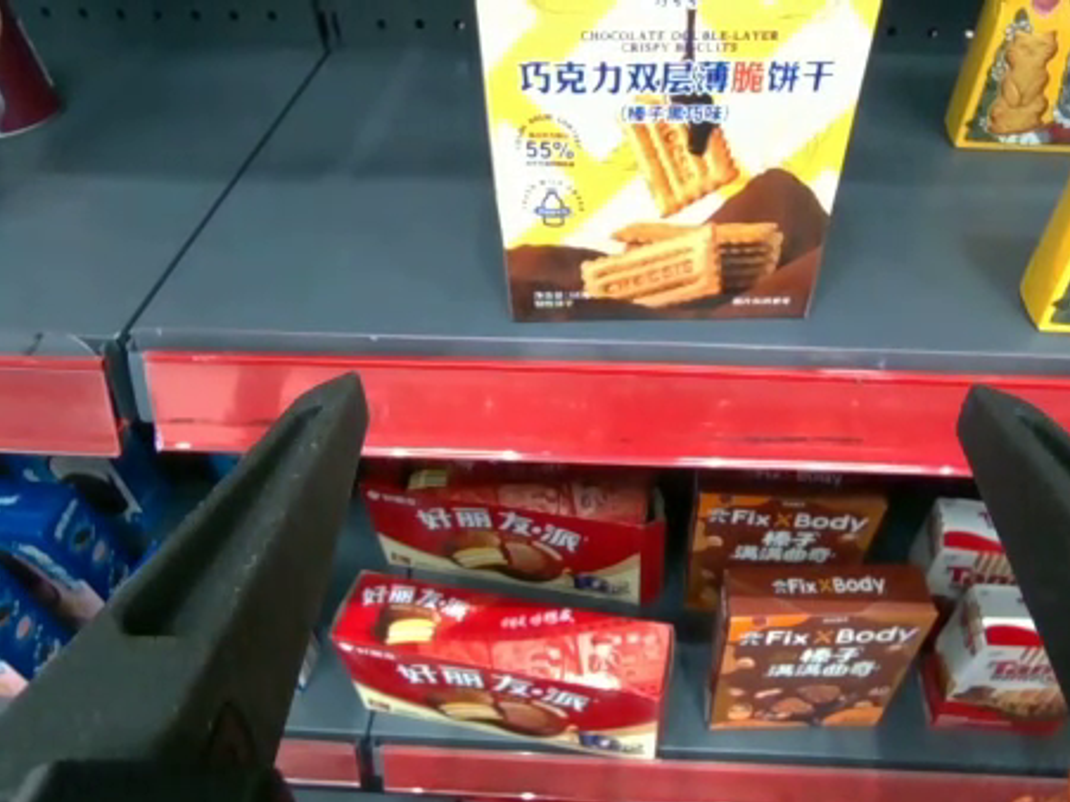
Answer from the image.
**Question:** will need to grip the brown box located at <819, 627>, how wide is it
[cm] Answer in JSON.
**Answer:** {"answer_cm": 13.9}

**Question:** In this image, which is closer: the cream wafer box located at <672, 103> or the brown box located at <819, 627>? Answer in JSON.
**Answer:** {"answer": "cream wafer box"}

